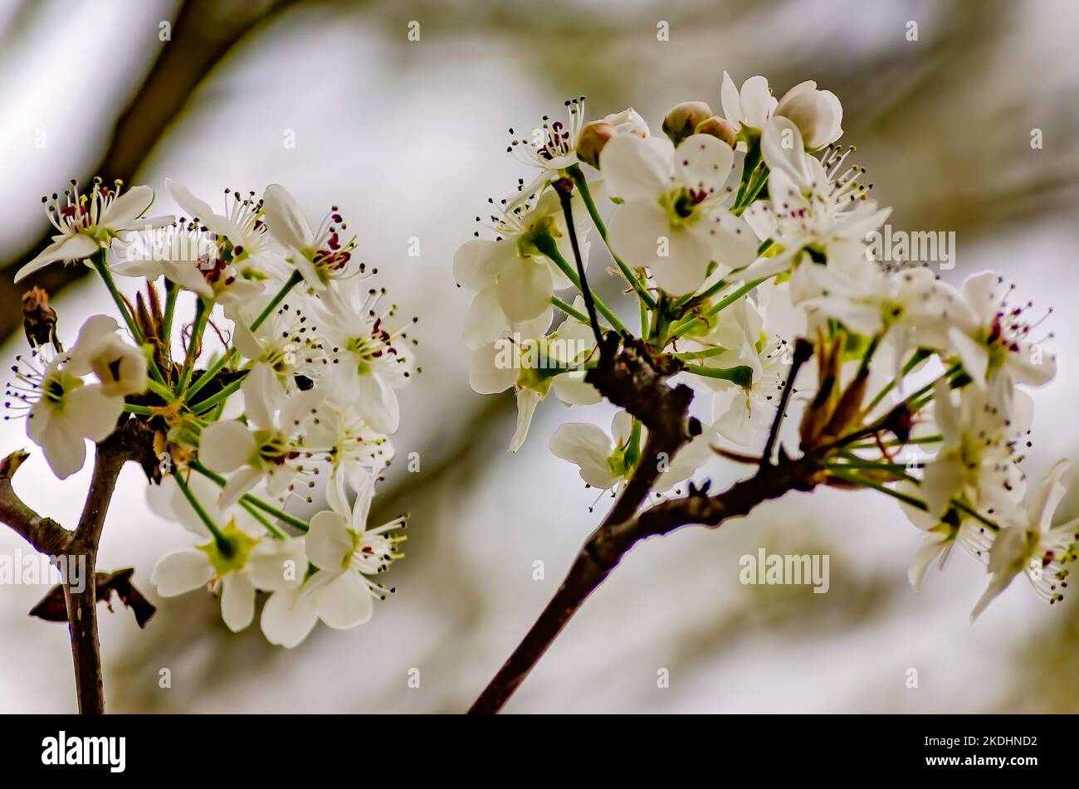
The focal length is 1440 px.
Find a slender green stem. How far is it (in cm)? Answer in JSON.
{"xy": [602, 233], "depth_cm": 19.4}
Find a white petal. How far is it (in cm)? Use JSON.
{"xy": [61, 252], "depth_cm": 19.9}
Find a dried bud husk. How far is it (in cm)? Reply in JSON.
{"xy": [823, 392], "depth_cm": 16.8}
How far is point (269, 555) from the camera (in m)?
0.190
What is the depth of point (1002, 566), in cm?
16.6
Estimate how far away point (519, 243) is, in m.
0.199
